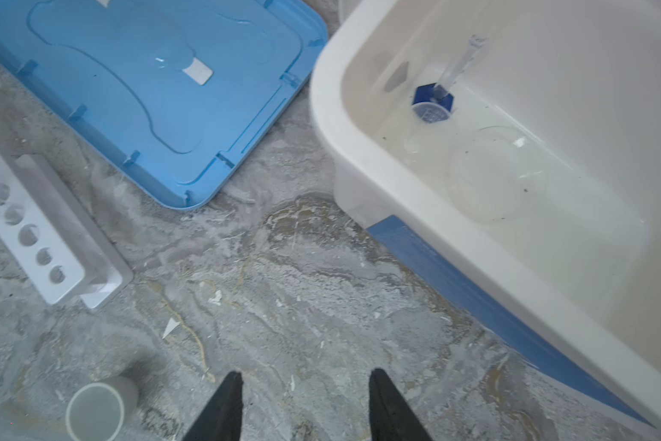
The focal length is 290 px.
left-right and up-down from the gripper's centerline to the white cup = 17.1cm to the left, 15.3cm down
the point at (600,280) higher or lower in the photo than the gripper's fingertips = higher
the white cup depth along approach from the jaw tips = 9.3cm
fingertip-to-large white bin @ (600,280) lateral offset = 29.2cm to the right
